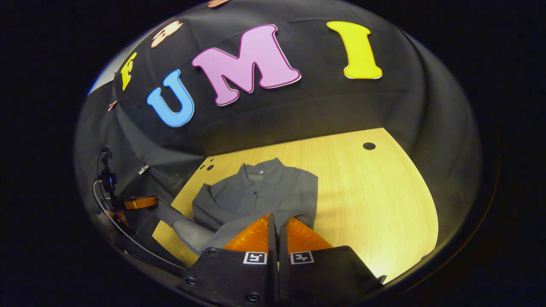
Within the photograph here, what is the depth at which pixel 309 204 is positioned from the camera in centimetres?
35.3

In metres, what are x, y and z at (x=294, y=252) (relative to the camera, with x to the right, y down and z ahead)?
(0.014, 0.073, 0.071)

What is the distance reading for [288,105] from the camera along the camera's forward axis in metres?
0.522

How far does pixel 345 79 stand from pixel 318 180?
442mm

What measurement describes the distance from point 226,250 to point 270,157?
23.77 inches

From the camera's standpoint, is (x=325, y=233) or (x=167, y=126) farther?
(x=167, y=126)

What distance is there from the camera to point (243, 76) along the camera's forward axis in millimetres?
414

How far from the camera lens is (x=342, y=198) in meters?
0.344

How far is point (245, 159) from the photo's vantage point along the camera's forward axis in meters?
0.733

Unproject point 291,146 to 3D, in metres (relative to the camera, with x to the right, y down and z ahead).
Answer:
(0.092, -0.060, 0.680)

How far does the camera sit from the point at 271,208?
16.07 inches

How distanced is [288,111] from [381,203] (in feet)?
1.691

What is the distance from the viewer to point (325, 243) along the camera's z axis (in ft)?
0.255

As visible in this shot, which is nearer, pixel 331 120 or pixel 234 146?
pixel 331 120

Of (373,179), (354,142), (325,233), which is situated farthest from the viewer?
(354,142)

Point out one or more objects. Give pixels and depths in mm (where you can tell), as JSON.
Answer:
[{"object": "cable", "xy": [100, 200]}, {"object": "shirt", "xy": [264, 194], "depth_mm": 491}, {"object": "table", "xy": [375, 200], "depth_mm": 287}]

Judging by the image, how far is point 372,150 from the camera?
1.469ft

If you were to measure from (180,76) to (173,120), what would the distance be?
0.285 meters
